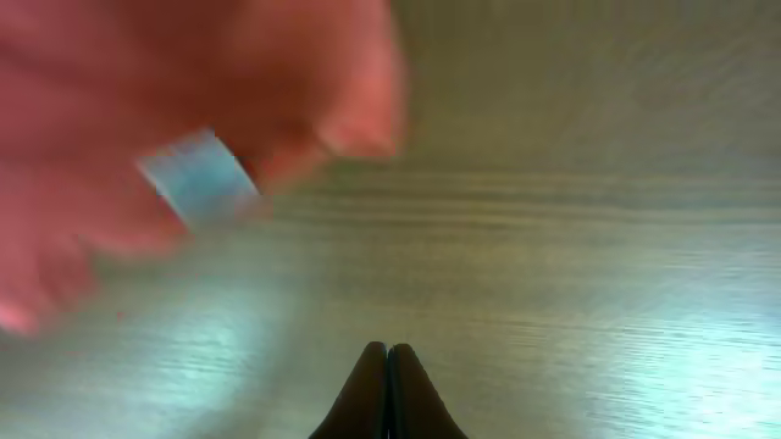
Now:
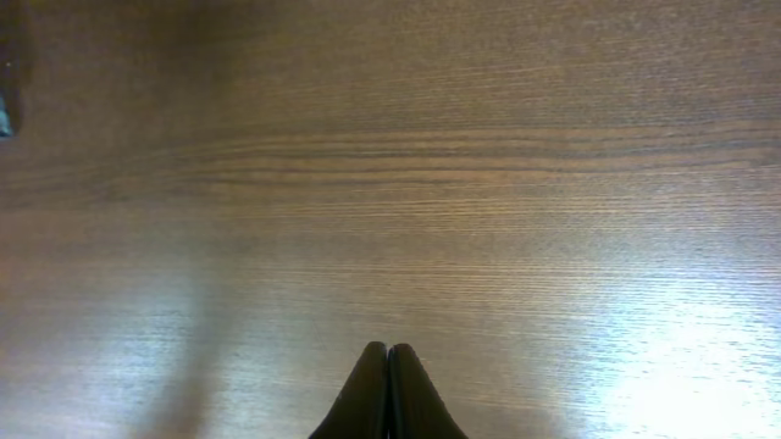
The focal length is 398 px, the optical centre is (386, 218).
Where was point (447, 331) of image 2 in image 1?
[496, 380]
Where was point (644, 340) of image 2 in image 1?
[721, 407]
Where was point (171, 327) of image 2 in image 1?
[208, 357]
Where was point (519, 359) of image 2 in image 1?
[575, 415]
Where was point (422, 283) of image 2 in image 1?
[472, 329]
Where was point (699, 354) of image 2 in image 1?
out of view
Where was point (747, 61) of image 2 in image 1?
out of view
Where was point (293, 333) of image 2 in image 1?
[333, 372]
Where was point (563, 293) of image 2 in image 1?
[627, 349]
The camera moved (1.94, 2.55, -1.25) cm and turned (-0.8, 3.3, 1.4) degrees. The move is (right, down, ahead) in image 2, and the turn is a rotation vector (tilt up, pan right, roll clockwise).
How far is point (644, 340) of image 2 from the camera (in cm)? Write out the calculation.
Same point in image 1: (721, 407)
Lens distortion: small
Without the rotation = (721, 407) rotated by (0.8, -3.3, -1.4) degrees = (686, 384)
Shift in y = 384 - 340 = 44 px
Pixels from centre = 384 - 218 = 166 px
Depth = (focal length · move down - pixels from centre · move ahead) / shift = (398 · 2.55 - 166 · (-1.25)) / 44 = (1014.9 - (-207.5)) / 44 = 1222.4 / 44 = 27.8 cm
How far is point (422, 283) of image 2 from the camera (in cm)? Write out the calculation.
Same point in image 1: (472, 329)
Lens distortion: small
Without the rotation = (472, 329) rotated by (0.8, -3.3, -1.4) degrees = (451, 320)
Shift in y = 320 - 283 = 37 px
Pixels from centre = 320 - 218 = 102 px
Depth = (focal length · move down - pixels from centre · move ahead) / shift = (398 · 2.55 - 102 · (-1.25)) / 37 = (1014.9 - (-127.5)) / 37 = 1142.4 / 37 = 30.9 cm
